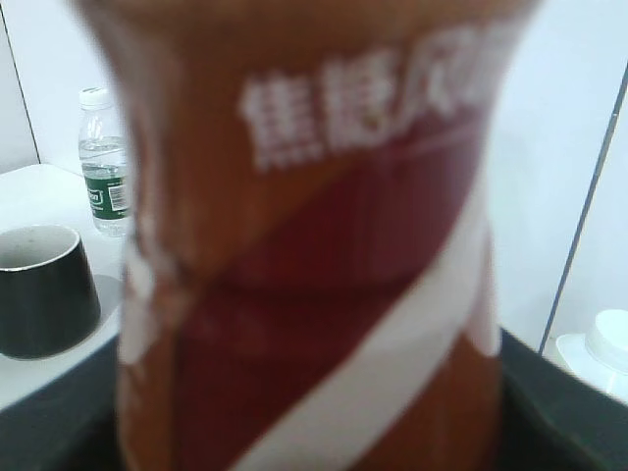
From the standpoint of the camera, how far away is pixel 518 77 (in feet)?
1.278

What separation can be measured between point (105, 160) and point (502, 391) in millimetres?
537

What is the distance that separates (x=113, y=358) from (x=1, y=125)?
2.557 feet

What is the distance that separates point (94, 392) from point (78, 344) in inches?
15.98

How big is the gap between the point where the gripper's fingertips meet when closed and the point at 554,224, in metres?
0.365

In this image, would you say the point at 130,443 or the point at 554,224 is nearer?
the point at 130,443

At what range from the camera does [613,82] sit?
357 mm

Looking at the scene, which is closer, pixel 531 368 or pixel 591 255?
pixel 531 368

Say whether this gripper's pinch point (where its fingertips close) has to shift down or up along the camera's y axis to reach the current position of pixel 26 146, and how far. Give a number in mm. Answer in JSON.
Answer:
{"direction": "up", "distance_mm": 135}

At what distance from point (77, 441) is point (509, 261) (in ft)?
1.450

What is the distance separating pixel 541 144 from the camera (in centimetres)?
40.1

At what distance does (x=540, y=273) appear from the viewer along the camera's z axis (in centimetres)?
44.1

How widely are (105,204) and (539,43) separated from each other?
18.54 inches

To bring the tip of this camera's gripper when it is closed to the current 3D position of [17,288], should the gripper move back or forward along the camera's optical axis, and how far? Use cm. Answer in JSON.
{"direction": "forward", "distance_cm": 27.1}

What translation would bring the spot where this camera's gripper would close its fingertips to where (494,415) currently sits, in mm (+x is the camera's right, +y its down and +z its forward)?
(29, 5, -46)

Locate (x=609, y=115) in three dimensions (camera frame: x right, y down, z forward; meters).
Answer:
(0.222, -0.077, 0.367)

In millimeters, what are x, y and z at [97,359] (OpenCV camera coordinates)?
(-38, 25, 84)

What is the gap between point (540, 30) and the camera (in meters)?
0.369

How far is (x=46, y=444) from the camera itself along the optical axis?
0.061 meters

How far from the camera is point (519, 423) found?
6.6cm

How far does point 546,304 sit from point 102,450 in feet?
1.492

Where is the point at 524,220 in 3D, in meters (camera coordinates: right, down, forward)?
(0.186, 0.003, 0.432)

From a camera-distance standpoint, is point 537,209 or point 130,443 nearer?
point 130,443

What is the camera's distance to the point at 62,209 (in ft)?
2.087

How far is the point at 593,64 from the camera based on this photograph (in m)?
0.360
